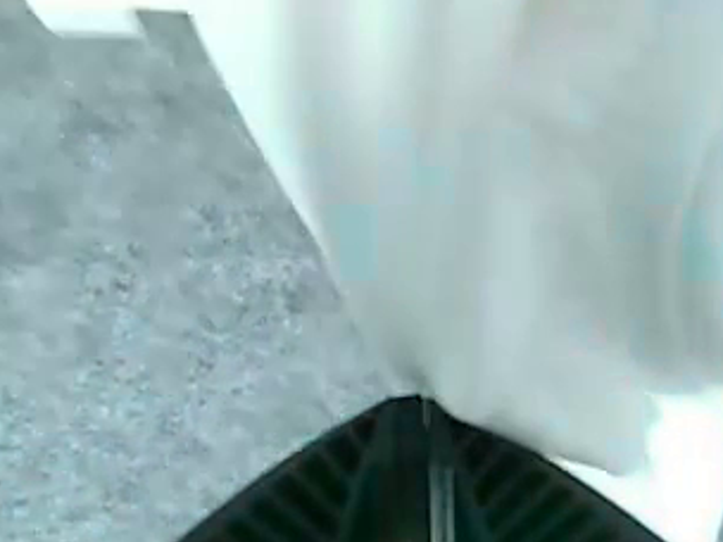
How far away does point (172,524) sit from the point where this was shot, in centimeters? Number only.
21.8
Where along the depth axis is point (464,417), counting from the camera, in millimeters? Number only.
121
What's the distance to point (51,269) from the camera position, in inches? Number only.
7.7
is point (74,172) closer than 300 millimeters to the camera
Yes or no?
yes
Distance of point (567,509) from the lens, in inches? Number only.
4.2
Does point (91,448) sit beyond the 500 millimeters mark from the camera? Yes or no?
no
